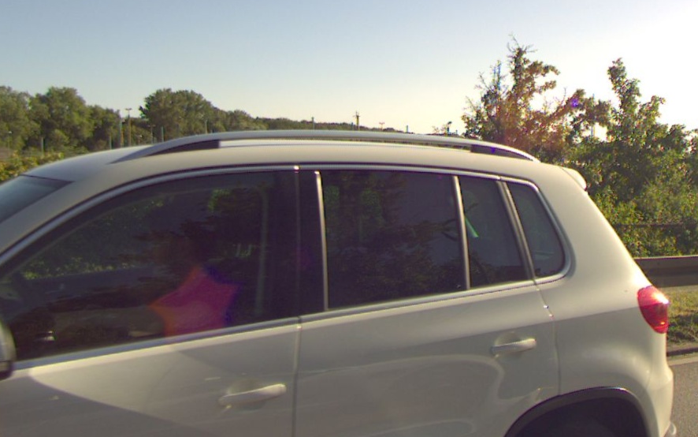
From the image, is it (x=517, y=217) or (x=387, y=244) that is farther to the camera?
(x=387, y=244)

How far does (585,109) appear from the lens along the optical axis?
15.3m

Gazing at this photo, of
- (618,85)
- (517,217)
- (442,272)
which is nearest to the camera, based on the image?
(517,217)

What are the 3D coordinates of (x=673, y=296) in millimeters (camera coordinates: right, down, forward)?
(1320, 304, 3061)

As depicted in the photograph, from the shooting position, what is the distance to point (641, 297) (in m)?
2.96

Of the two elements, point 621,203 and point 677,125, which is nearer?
point 621,203

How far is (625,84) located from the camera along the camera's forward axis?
18586 millimetres

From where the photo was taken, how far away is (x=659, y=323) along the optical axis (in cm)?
296

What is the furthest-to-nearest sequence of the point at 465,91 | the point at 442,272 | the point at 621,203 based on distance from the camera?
the point at 465,91
the point at 621,203
the point at 442,272

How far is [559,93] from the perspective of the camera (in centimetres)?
1560

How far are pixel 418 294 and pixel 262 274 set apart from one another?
1.84 ft

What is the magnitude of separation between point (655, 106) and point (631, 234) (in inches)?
614

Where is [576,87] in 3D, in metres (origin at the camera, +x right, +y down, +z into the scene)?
(4.62, -2.52, 15.29)

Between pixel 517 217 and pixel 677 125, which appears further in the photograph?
pixel 677 125

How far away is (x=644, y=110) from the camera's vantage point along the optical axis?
54.2 feet

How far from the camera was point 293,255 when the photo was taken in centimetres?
242

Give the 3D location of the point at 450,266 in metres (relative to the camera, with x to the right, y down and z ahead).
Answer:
(0.39, 0.17, 2.93)

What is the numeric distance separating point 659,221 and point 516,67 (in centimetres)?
1371

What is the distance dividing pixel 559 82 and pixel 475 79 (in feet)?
5.71

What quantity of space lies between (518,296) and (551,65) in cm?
1442

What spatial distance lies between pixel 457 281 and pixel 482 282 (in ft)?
0.65

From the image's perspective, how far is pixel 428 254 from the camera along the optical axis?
2.99m

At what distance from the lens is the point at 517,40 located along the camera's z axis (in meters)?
16.5
